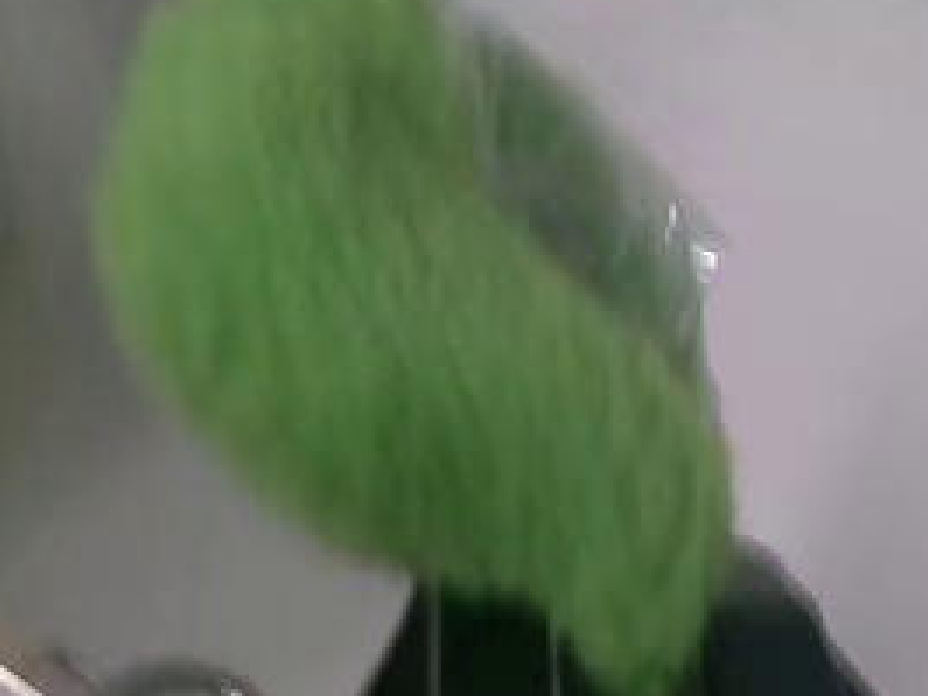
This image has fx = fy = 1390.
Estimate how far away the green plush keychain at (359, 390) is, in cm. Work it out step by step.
Real span ≈ 2.0 cm
Opposite edges: (240, 470), (558, 260)
Apparent span = √((558 − 240)² + (470 − 260)²) = 381 px
Depth = focal length × real span ÷ apparent span = 1390 × 2.0 ÷ 381 = 7.3 cm
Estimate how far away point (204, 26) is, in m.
0.073
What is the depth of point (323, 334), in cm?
6.8
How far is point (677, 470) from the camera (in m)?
0.069
